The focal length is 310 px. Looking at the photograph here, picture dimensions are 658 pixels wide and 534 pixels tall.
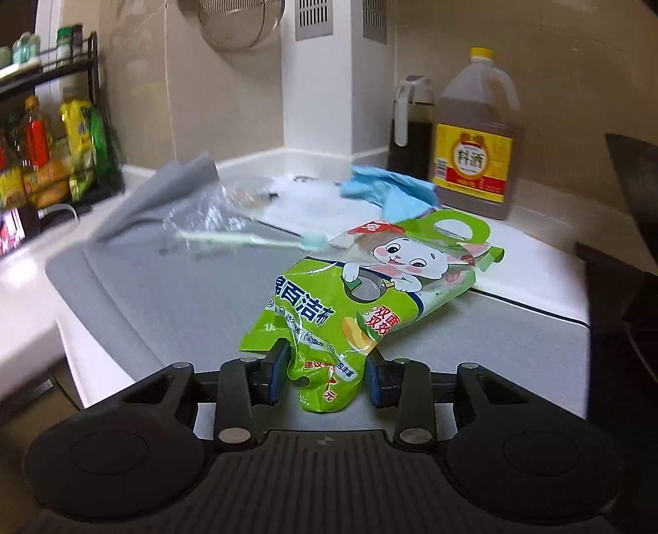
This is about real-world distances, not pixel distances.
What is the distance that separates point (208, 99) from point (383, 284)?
1.387ft

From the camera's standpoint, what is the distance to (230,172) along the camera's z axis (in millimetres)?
459

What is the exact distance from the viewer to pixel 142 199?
1.158 ft

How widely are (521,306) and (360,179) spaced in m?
0.27

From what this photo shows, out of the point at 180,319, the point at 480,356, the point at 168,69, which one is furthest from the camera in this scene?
the point at 168,69

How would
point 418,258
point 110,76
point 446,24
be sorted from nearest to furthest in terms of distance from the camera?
point 418,258, point 446,24, point 110,76

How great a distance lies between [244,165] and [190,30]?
0.816 feet

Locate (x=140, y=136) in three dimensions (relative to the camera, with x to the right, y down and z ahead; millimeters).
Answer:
(-337, -246, 443)

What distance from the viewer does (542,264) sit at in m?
0.25

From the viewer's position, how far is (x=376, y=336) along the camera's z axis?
0.390 feet

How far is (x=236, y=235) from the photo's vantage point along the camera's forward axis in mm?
332

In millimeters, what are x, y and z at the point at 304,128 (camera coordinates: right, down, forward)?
(-40, -256, 501)

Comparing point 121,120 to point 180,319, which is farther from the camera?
point 121,120

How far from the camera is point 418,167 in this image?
0.47 meters

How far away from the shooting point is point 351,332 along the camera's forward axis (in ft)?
0.40

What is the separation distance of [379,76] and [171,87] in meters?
0.34

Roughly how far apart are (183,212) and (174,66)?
0.710 ft

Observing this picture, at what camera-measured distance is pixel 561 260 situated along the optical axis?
0.851ft

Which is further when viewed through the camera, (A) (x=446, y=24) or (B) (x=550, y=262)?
(A) (x=446, y=24)

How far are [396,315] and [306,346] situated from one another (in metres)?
0.04

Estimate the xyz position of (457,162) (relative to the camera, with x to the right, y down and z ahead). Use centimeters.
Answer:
(19.0, -16.0, 39.6)

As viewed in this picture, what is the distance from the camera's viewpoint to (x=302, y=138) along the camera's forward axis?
1.682 ft

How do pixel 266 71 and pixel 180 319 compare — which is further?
pixel 266 71
